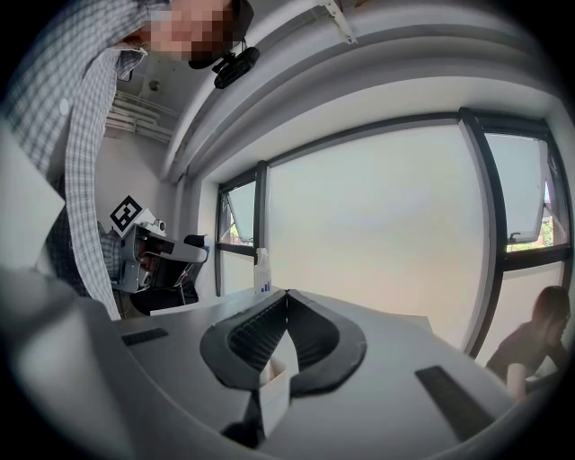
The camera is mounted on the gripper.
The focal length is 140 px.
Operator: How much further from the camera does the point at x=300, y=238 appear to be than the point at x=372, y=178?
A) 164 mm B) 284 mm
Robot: B
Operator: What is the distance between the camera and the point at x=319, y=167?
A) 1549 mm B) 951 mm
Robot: B
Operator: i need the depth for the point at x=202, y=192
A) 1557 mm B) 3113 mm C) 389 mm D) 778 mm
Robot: A
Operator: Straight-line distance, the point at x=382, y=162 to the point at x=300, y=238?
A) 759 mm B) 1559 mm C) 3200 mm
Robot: A
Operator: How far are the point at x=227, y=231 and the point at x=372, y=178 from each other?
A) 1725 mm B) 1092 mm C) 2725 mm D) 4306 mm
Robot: A
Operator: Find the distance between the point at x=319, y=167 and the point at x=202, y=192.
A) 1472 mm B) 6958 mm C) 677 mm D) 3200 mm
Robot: A
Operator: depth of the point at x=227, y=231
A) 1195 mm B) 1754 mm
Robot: B
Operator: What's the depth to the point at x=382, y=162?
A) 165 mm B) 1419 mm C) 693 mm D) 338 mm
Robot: C
